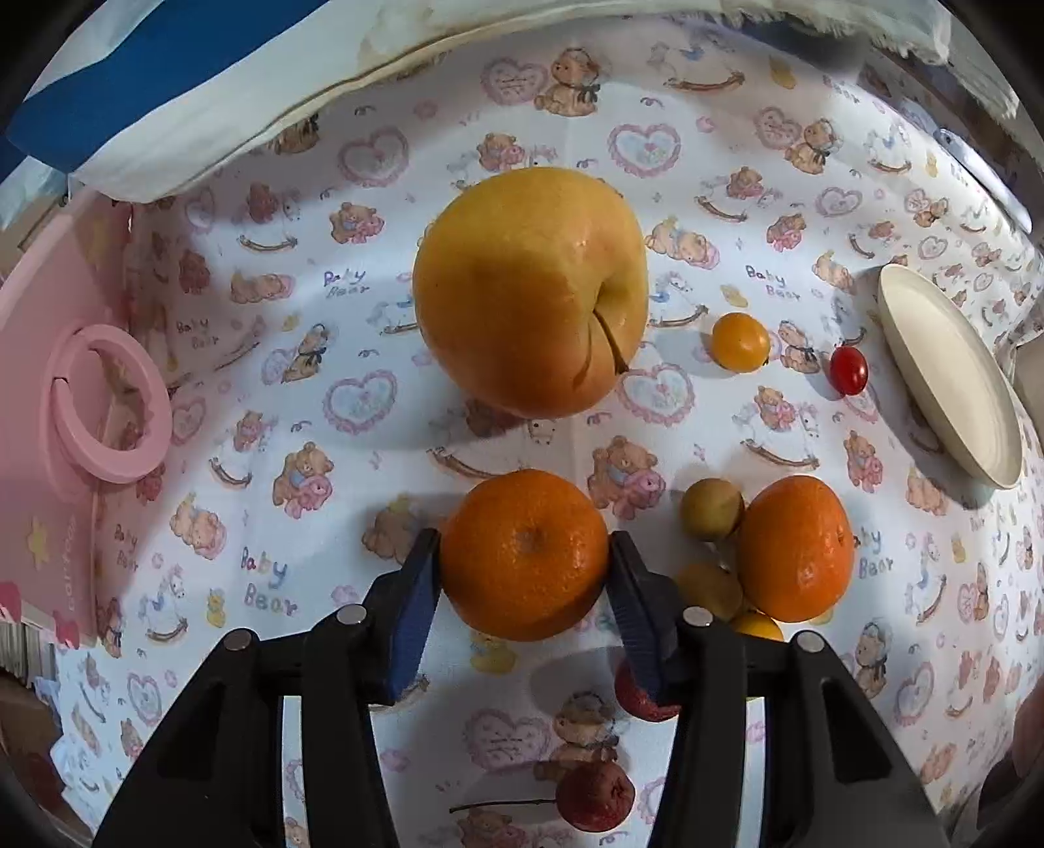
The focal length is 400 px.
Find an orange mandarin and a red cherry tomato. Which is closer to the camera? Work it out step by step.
Orange mandarin: at (526, 555), depth: about 9.7 cm
Red cherry tomato: at (849, 370), depth: about 15.4 cm
Compare the depths: 9.7 < 15.4
Closer to the camera: orange mandarin
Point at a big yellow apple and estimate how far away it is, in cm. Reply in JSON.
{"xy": [529, 294], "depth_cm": 9.9}
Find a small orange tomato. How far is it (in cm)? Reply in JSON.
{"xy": [739, 341], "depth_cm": 15.6}
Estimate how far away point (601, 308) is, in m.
0.119
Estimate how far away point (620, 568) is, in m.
0.098
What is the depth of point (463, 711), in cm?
11.1
